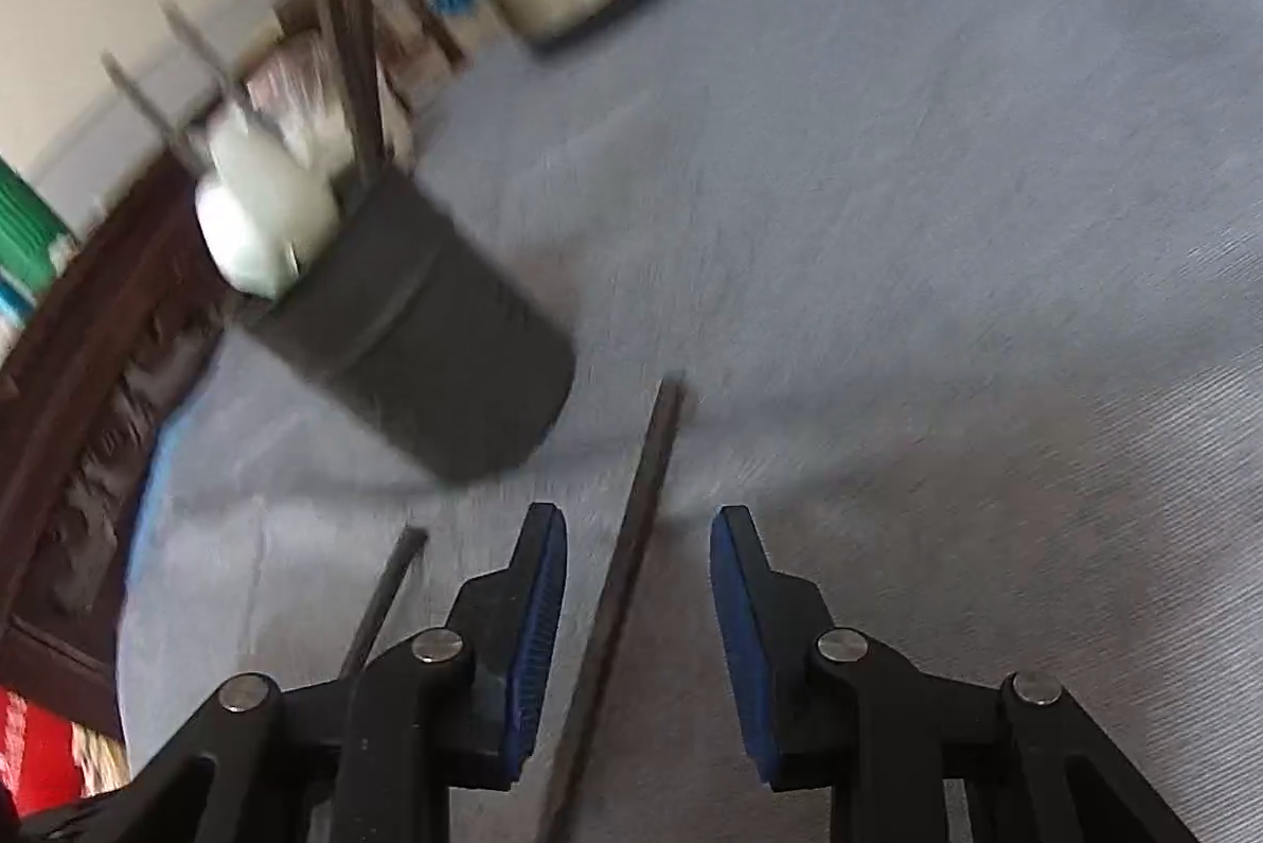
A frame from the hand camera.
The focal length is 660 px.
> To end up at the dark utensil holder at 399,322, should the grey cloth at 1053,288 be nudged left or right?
Left
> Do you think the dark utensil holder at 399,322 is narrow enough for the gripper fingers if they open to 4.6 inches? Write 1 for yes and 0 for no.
1
